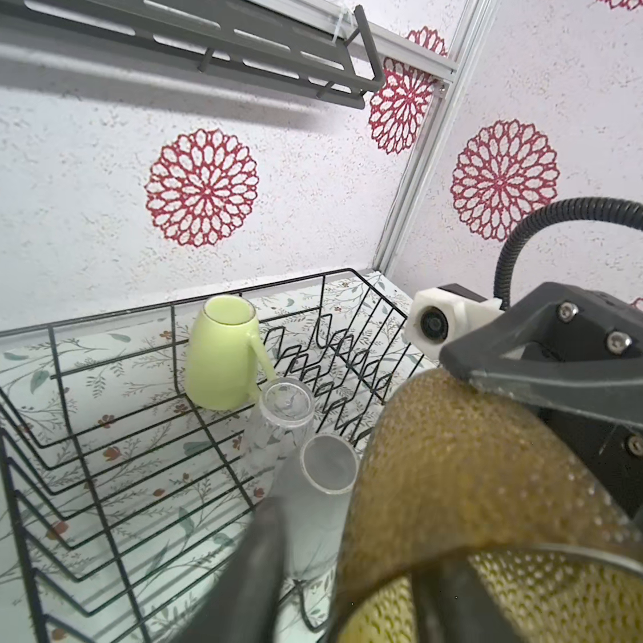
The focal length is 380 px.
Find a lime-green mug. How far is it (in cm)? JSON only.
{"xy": [225, 351], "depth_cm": 39.9}
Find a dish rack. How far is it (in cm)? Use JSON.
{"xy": [134, 496], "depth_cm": 35.8}
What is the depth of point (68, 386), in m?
0.42
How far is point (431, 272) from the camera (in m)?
0.88
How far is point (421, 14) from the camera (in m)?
0.61
